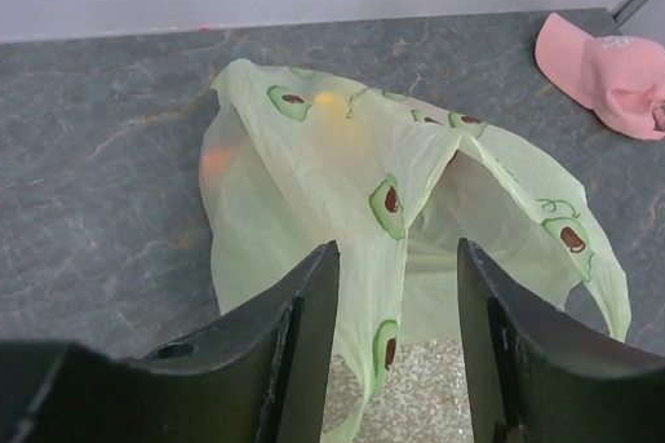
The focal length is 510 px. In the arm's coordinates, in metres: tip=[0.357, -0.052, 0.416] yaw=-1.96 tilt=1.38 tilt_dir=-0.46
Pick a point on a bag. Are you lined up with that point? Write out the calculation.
Bag: at (315, 158)
Spot straight below the gripper: (268, 395)
Offset right in the image ≈ 0.005 m
Offset up in the image ≈ 0.174 m
Image right, in the arm's axes = (cos(yaw), sin(yaw)) = (cos(-1.96), sin(-1.96)) = (-0.379, -0.925)
Image up, in the arm's axes = (-sin(yaw), cos(yaw)) = (0.925, -0.379)
Move = offset right · image right + offset up · image up = 0.005 · (-0.379, -0.925) + 0.174 · (0.925, -0.379) = (0.159, -0.071) m
Goal = tip + move = (0.357, -0.052) + (0.159, -0.071) = (0.516, -0.123) m
Distance to move = √(0.159² + (-0.071)²) = 0.174 m
Lined up (within 0.02 m)? 0.174 ≥ 0.02, so no
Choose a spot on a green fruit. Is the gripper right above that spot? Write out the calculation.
Green fruit: at (385, 203)
Spot straight below the gripper: (268, 395)
Offset right in the image ≈ 0.058 m
Offset up in the image ≈ 0.122 m
Image right, in the arm's axes = (cos(yaw), sin(yaw)) = (cos(-1.96), sin(-1.96)) = (-0.379, -0.925)
Image up, in the arm's axes = (-sin(yaw), cos(yaw)) = (0.925, -0.379)
Move = offset right · image right + offset up · image up = 0.058 · (-0.379, -0.925) + 0.122 · (0.925, -0.379) = (0.091, -0.100) m
Goal = tip + move = (0.357, -0.052) + (0.091, -0.100) = (0.448, -0.152) m
Distance to move = √(0.091² + (-0.100)²) = 0.135 m
Lined up (within 0.02 m)? 0.135 ≥ 0.02, so no
